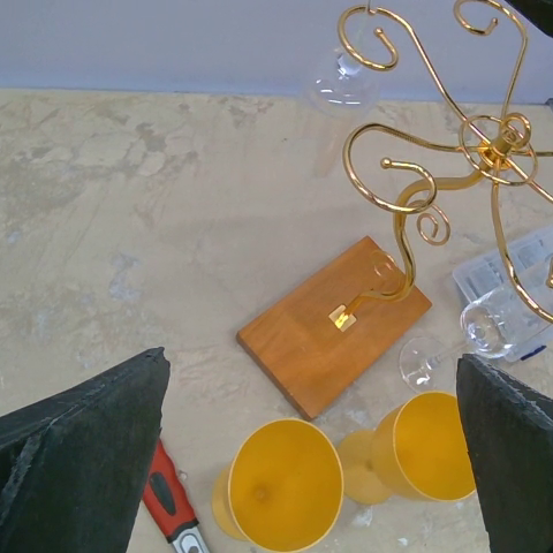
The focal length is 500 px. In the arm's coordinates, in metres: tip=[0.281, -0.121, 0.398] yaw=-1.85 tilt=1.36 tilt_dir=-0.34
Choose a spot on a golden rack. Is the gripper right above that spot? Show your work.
Golden rack: at (492, 154)
Where the gripper would land: (232, 466)
Gap right in the image ≈ 0.129 m
Gap up in the image ≈ 0.172 m
Image right, in the arm's axes = (cos(yaw), sin(yaw)) = (cos(-1.85), sin(-1.85)) = (-0.276, -0.961)
Image up, in the arm's axes = (-sin(yaw), cos(yaw)) = (0.961, -0.276)
Move = gap right * image right + gap up * image up = 0.129 * (-0.276, -0.961) + 0.172 * (0.961, -0.276) = (0.130, -0.171) m
Target = tip + move = (0.281, -0.121) + (0.130, -0.171) = (0.411, -0.292) m
Length of the move = sqrt(0.130^2 + (-0.171)^2) = 0.215 m
Lined up (within 0.02 m)? 0.215 >= 0.02, so no
